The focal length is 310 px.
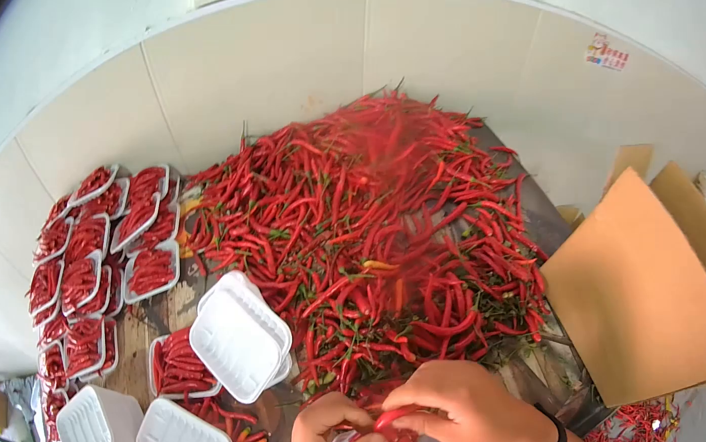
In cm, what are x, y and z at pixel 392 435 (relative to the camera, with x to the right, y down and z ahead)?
(3.5, 23.0, 27.6)

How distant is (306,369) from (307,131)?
1.417 ft

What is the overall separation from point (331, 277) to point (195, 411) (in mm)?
276

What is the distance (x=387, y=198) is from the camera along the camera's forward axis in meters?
0.511

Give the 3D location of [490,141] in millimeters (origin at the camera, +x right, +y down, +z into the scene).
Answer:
(299, -188, 635)

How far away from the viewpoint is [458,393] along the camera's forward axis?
20.0cm

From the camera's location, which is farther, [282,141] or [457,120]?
[457,120]

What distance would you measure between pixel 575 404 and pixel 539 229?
314 millimetres

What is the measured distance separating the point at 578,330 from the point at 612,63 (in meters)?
0.846

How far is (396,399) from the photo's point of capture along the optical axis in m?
0.225

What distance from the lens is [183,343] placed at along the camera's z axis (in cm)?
35.8

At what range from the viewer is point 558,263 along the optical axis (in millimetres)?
365

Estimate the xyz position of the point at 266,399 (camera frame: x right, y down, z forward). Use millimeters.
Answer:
(-124, 226, 349)

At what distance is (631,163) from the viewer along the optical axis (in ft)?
0.853

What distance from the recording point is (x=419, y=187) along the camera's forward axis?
0.527m

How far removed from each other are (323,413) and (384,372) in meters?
0.113

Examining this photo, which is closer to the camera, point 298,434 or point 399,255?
point 298,434

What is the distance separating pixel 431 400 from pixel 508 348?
0.744ft

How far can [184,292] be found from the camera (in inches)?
17.72

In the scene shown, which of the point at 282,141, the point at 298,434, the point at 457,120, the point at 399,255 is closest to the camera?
the point at 298,434

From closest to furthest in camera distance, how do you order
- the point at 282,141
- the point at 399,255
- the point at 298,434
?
the point at 298,434 → the point at 399,255 → the point at 282,141

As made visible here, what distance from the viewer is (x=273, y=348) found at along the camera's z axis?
0.342 metres
